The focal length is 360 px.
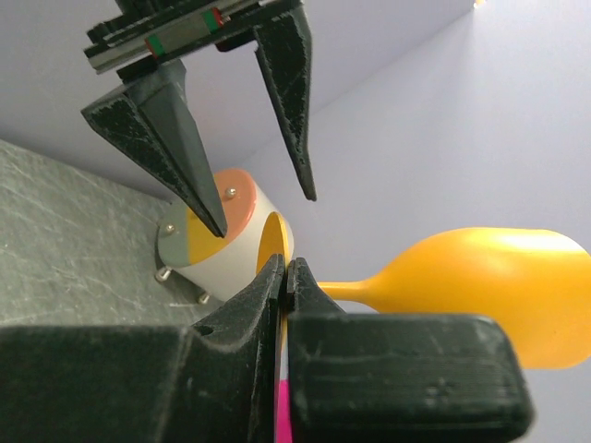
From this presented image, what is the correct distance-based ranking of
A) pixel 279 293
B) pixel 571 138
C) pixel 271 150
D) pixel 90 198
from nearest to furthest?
pixel 279 293
pixel 90 198
pixel 571 138
pixel 271 150

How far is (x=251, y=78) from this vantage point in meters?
0.723

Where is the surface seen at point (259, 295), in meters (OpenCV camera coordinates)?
(-0.012, 0.021, 0.098)

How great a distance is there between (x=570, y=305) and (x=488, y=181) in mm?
665

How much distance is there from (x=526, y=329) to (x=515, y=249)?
39 millimetres

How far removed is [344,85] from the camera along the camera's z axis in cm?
88.3

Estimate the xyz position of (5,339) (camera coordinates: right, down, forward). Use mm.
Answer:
(-28, 11, 34)

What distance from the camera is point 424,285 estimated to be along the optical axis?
0.179 metres

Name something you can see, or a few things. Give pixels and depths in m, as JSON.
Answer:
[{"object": "bowl", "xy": [489, 286], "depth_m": 0.174}]

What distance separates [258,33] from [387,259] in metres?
0.728

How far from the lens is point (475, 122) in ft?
2.638

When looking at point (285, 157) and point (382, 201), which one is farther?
point (285, 157)

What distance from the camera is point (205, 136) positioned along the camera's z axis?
2.651ft

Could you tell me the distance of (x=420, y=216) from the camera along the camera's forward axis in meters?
0.809

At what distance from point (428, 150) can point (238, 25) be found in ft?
2.505

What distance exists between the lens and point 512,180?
0.760 metres

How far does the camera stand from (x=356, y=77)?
0.876 m

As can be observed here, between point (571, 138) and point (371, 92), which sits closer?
point (571, 138)
